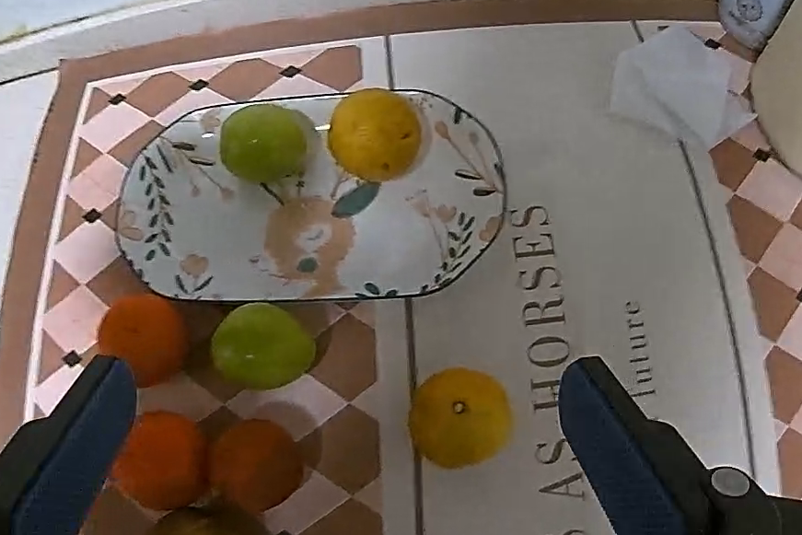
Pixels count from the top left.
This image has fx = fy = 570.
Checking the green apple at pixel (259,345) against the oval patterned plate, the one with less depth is the green apple.
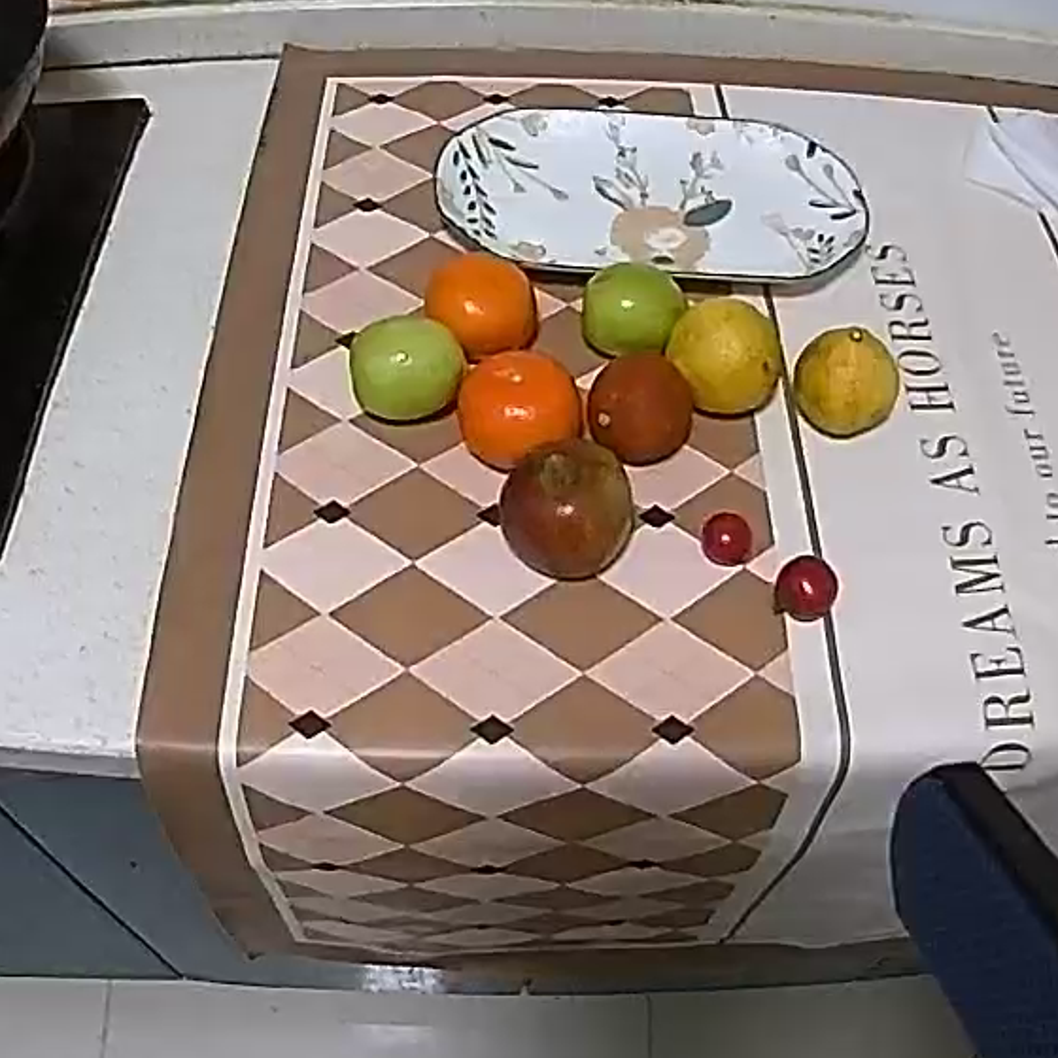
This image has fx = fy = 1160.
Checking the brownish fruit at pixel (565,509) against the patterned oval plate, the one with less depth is the brownish fruit.
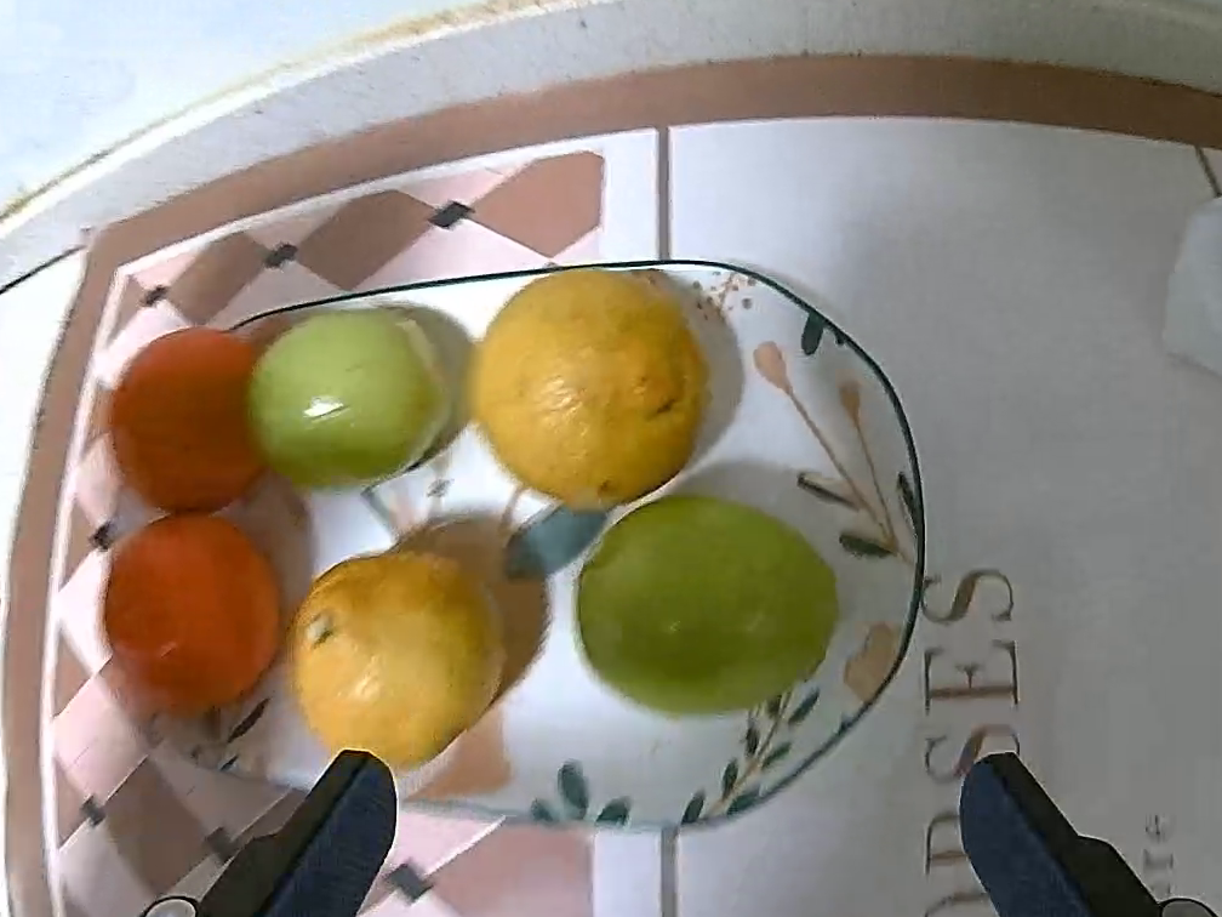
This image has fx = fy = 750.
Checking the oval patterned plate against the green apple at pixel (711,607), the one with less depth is the green apple.
